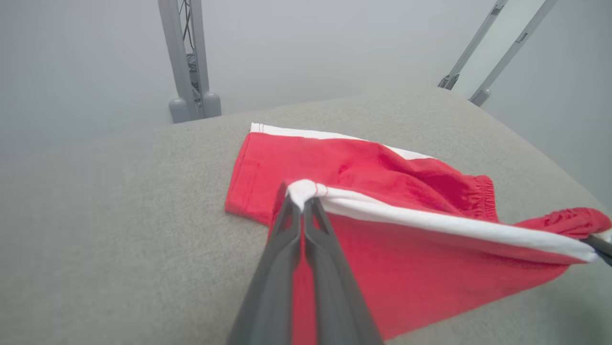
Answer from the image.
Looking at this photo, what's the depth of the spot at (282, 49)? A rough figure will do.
Approx. 23 inches.
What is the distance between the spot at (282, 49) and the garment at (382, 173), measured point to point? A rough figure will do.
Approx. 18 inches.
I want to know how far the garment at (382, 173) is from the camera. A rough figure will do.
Approx. 11 inches.
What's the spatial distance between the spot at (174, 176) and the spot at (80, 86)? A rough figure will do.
Approx. 15 inches.
